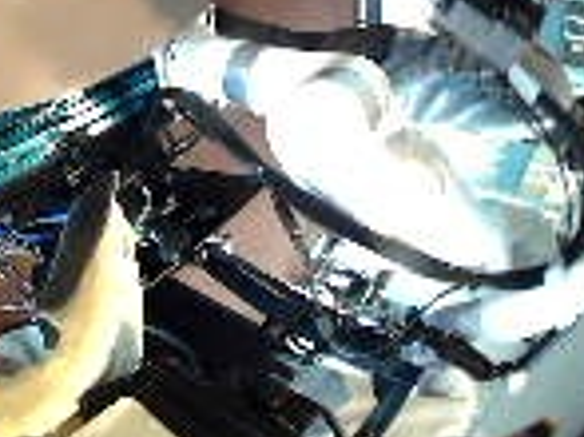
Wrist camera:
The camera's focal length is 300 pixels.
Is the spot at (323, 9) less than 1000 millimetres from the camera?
nope
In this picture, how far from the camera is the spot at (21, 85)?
Maybe 188 millimetres.
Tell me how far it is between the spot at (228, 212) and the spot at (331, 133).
That's roughly 194 millimetres.
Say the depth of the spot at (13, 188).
Around 301 millimetres.
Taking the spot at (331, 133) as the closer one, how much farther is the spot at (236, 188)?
176 millimetres farther.
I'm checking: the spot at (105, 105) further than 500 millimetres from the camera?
nope
